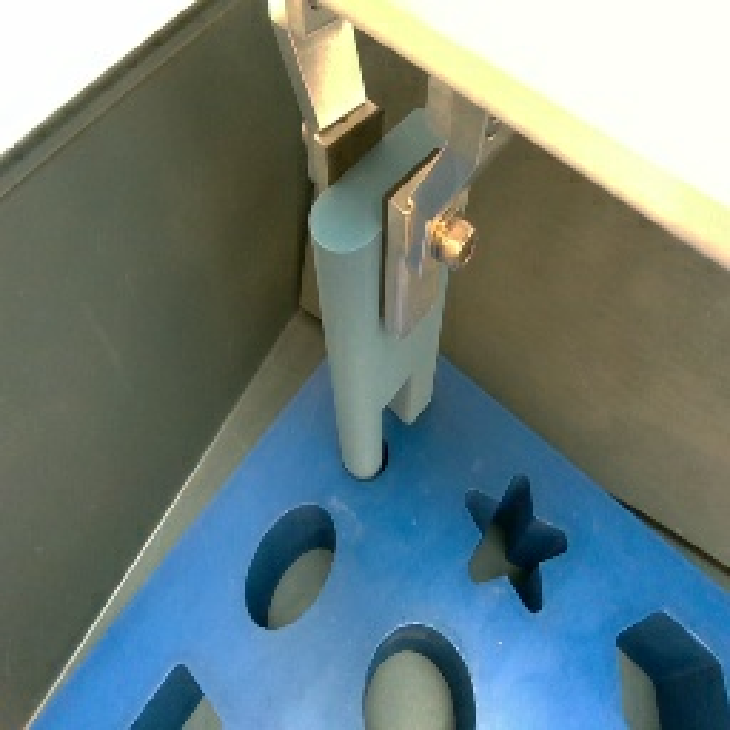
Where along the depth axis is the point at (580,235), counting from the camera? About 9.2 in from the camera.
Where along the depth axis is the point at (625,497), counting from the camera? About 9.6 in from the camera.
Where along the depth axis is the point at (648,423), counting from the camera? About 9.2 in from the camera.
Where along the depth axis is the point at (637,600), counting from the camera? About 7.1 in from the camera.
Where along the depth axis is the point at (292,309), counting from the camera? About 12.3 in from the camera.
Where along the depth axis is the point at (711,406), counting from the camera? About 8.7 in from the camera.
